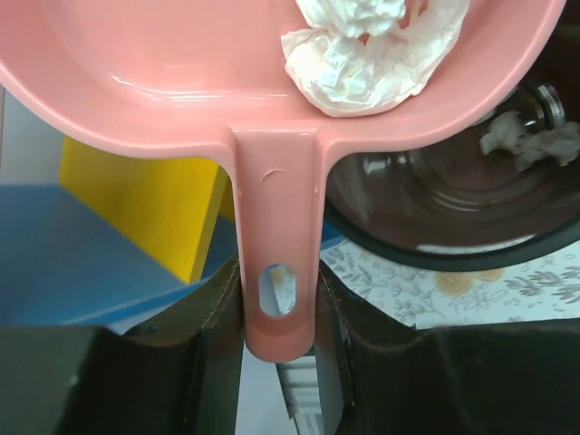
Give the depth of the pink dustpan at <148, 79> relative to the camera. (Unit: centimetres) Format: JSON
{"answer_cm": 10.6}
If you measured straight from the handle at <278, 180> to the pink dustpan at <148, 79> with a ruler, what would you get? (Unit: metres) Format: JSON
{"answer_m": 0.050}
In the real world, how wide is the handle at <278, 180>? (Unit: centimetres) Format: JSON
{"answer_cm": 2.5}
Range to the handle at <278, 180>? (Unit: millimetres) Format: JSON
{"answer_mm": 103}
